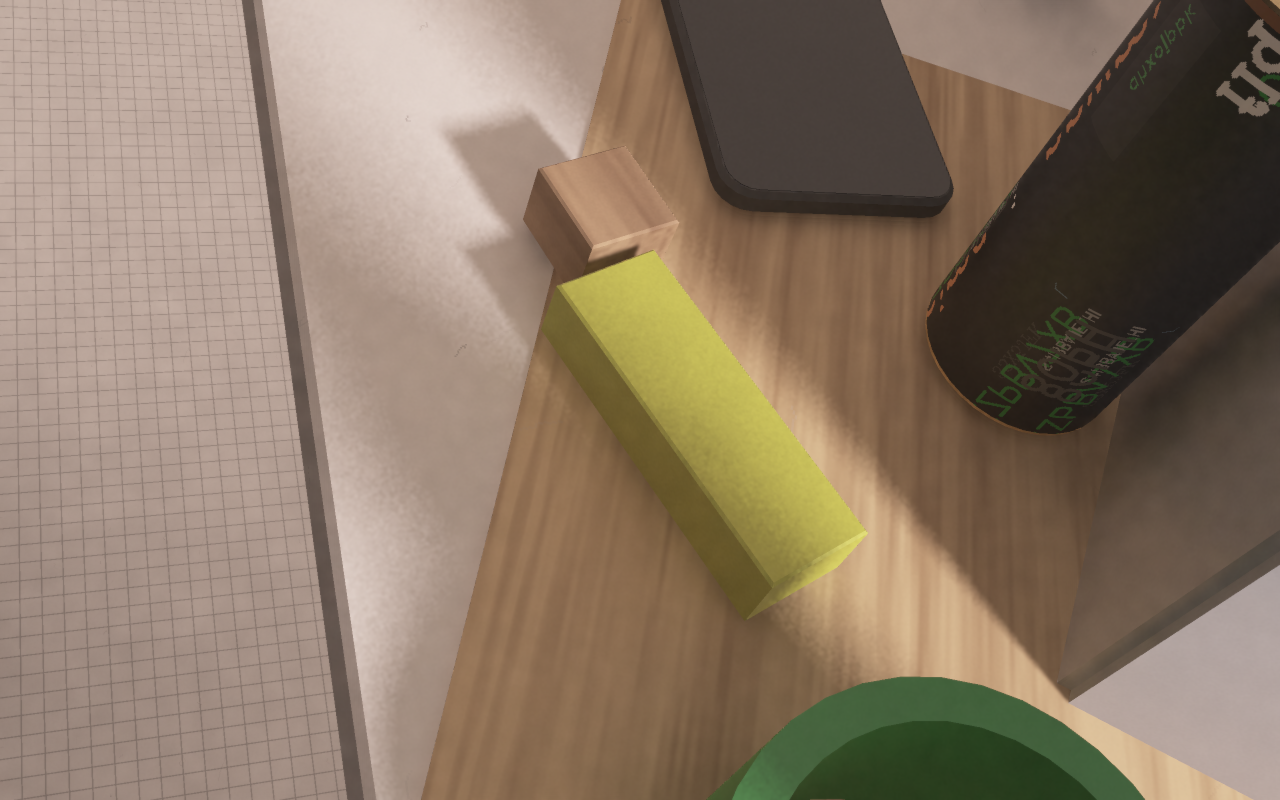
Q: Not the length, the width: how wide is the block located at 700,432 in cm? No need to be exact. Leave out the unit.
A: 3
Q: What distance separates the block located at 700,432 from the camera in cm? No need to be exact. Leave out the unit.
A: 29
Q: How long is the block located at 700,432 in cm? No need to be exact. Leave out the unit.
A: 9
